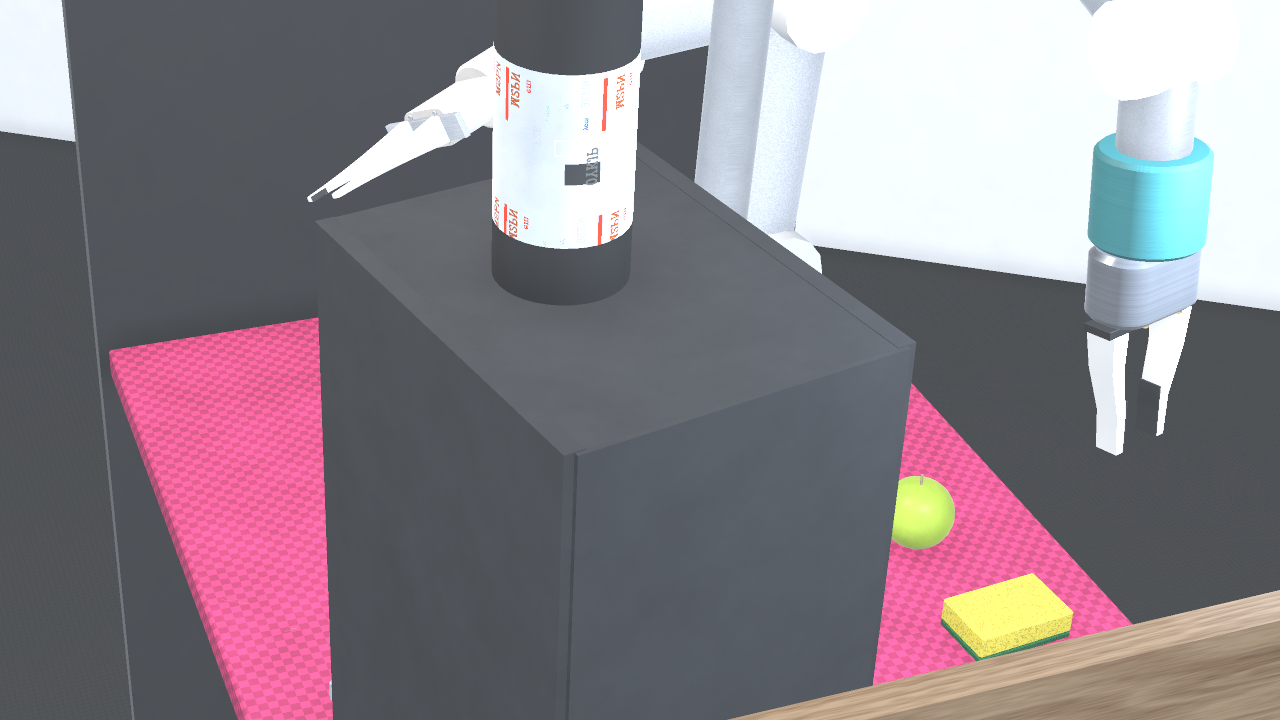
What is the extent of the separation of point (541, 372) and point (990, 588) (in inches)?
28.75

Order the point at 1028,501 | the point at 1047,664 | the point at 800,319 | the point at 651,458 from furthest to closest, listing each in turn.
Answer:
the point at 1028,501 → the point at 800,319 → the point at 651,458 → the point at 1047,664

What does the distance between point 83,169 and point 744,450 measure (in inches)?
40.69

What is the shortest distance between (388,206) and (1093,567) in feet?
7.647

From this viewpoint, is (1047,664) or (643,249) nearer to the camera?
(1047,664)

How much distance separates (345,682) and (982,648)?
1.813 ft

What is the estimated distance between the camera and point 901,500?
1.979 m

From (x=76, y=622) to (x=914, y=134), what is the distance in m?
1.864

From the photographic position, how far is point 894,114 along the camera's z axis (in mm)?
4286

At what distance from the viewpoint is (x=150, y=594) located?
2.406m

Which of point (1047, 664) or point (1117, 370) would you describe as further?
point (1117, 370)

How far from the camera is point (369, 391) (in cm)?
145.1

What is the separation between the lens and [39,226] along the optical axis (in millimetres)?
4393

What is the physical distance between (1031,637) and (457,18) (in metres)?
0.825

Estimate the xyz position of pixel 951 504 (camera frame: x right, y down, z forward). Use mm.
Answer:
(278, 129, 1989)

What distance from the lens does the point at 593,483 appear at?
4.116 feet

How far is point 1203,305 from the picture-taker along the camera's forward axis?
4.330m

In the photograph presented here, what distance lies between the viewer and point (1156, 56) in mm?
1341

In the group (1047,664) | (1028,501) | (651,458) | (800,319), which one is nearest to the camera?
(1047,664)

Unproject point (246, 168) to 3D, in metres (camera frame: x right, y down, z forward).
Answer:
(-0.386, -0.188, 2.190)

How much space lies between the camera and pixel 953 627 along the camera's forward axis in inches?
74.70

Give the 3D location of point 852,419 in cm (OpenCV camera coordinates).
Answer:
(12.9, 3.6, 135.3)
